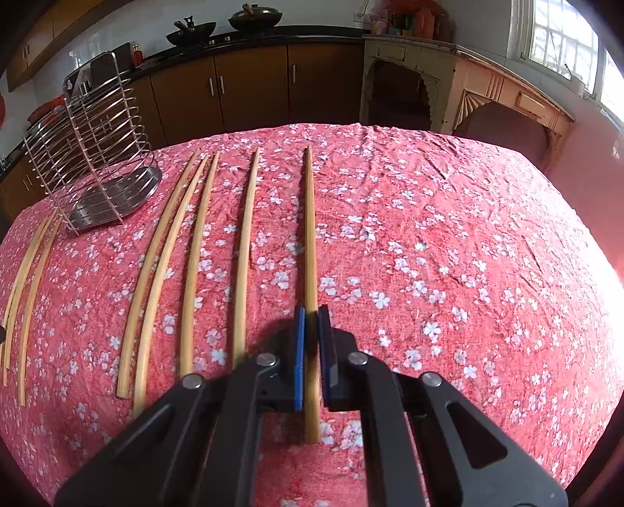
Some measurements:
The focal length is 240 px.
depth of point (460, 244)
16.9 centimeters, roughly.
How far into the scene is point (416, 294), counting from the camera?
Depth: 14.1 centimeters.
how far point (163, 348) from point (460, 244)
~22.5 centimeters
how much further is point (439, 255) than point (381, 376) from the cam
My estimate is 9.2 centimeters.
Find the depth of point (368, 307).
The camera is 13.6 centimeters from point (368, 307).
Length of the straight line joining point (368, 307) and point (416, 294)?
Estimated: 3.4 centimeters.
